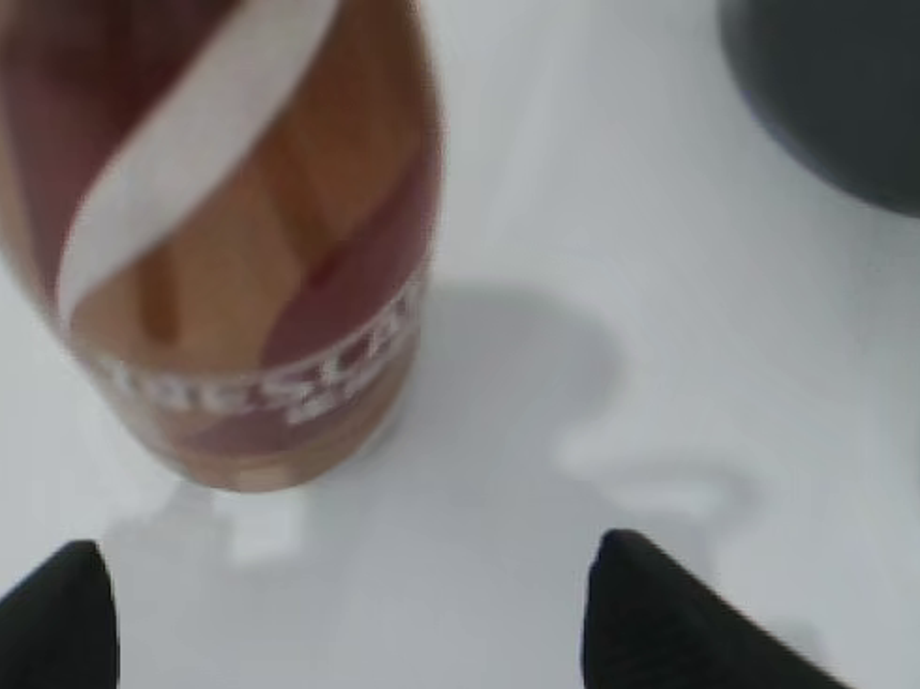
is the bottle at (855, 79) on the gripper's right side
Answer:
Yes.
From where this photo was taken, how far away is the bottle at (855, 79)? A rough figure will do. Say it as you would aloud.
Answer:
One hundred seventy-two millimetres.
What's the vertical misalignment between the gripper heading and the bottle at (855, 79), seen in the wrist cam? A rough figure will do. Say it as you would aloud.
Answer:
Up fifty-nine millimetres.
